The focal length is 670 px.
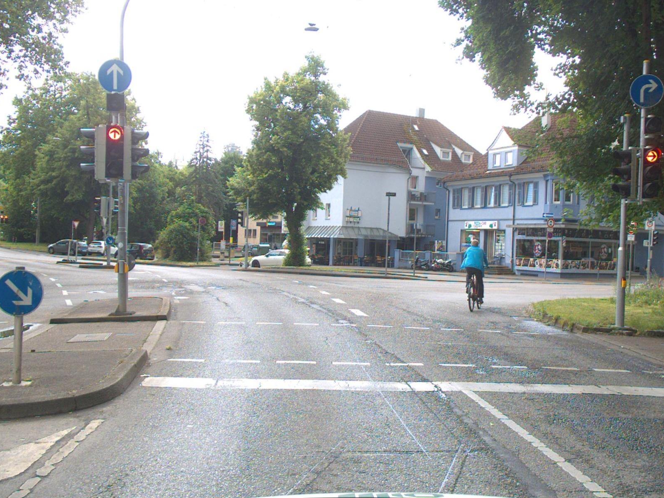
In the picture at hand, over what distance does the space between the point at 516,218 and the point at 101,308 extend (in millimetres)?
40134

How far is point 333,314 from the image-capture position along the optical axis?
47.9 feet

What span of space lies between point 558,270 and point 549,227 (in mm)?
3740

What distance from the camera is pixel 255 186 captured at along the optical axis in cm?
4030

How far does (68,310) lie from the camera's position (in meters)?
14.8

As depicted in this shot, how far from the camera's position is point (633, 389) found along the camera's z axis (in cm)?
748

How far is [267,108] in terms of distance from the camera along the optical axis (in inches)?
1512

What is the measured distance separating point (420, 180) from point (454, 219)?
7.62 meters

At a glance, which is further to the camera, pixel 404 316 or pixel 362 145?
pixel 362 145

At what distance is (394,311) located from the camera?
51.6ft

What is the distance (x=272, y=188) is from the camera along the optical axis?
40.2 meters

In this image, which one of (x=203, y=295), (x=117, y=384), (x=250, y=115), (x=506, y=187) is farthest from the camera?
(x=506, y=187)

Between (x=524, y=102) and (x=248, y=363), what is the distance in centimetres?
1523

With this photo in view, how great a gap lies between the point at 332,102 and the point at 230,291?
61.9 ft

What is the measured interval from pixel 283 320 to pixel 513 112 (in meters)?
11.6

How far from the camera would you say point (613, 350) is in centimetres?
1059

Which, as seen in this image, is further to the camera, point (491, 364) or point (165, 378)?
point (491, 364)

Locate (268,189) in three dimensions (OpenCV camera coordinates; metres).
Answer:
(-3.79, -3.39, 39.94)

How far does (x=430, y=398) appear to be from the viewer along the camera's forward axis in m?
6.74

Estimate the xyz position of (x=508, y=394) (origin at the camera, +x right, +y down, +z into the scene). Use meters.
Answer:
(1.85, 1.45, 6.97)

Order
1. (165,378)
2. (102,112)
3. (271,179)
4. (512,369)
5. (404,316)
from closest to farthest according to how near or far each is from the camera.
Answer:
(165,378), (512,369), (404,316), (271,179), (102,112)

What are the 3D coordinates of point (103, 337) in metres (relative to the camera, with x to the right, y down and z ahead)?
(-3.45, 1.27, 10.28)
